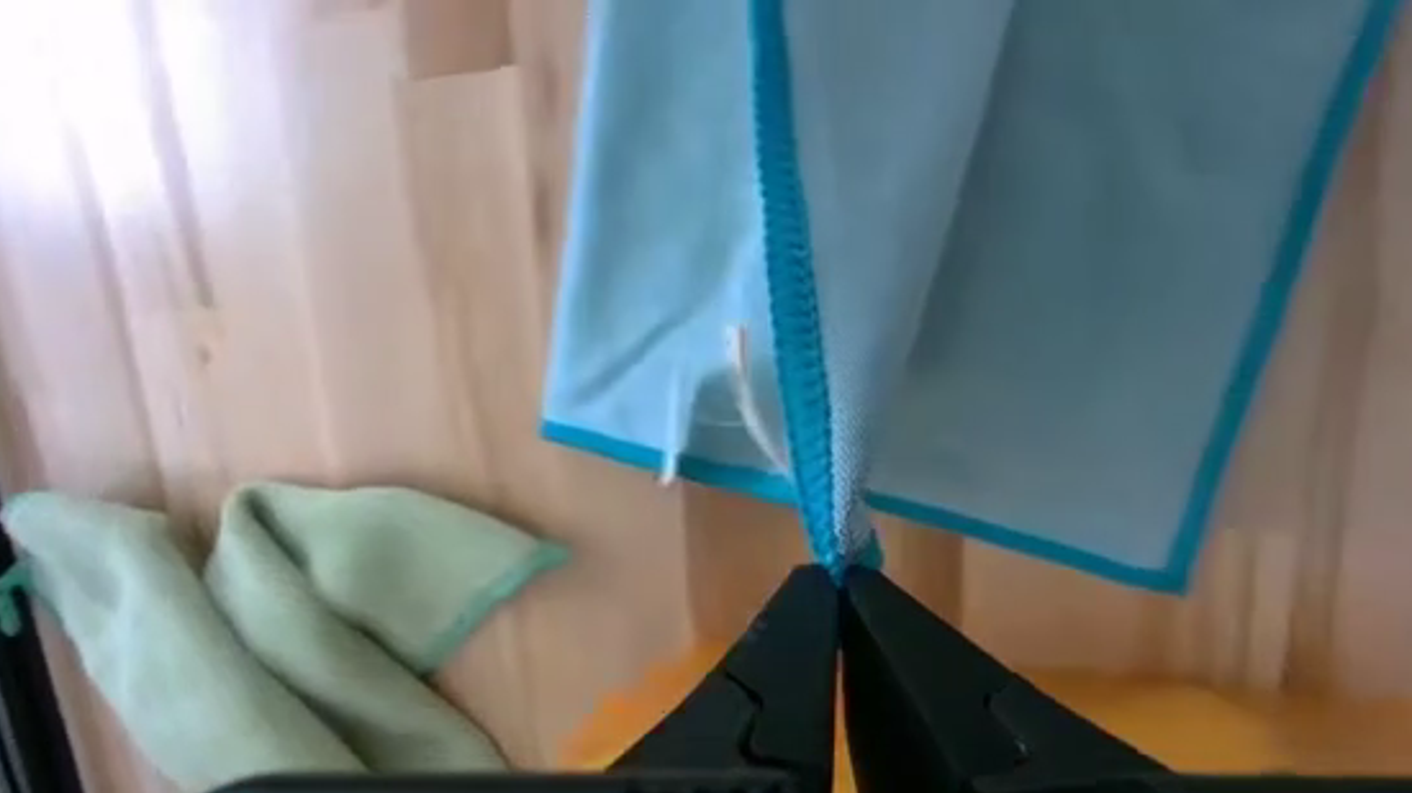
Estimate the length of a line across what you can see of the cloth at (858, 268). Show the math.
Physical size ~ 19.7 cm
Endpoints: (565, 252), (1291, 293)
Size in the image = sqrt((1291 - 565)**2 + (293 - 252)**2) = 727 px
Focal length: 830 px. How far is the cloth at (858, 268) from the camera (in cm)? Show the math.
Depth = focal length * physical size / size in the image = 830 * 19.7 / 727 = 22.5 cm
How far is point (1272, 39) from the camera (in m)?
0.194
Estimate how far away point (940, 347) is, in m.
0.231
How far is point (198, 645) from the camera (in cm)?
30.0
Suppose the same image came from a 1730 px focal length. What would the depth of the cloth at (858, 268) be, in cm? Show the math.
Depth = focal length * physical size / size in the image = 1730 * 19.7 / 727 = 46.9 cm
